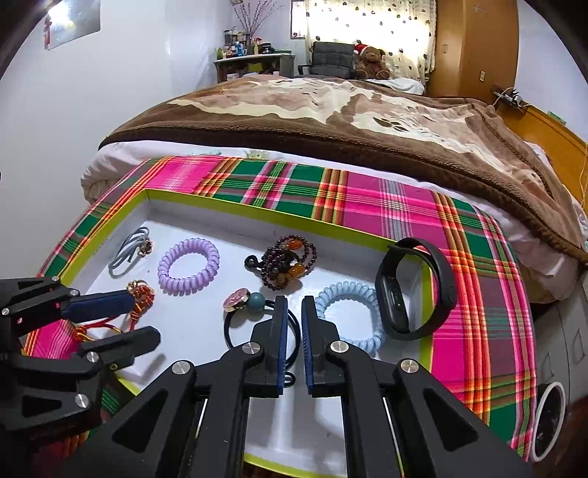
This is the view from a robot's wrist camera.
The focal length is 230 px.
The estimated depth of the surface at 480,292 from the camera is 5.8 in.
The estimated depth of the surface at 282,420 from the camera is 3.9 in.
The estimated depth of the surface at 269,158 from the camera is 15.6 in.
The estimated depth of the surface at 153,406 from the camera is 1.8 in.
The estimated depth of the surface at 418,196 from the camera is 9.2 in.
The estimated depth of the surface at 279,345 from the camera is 3.2 in.
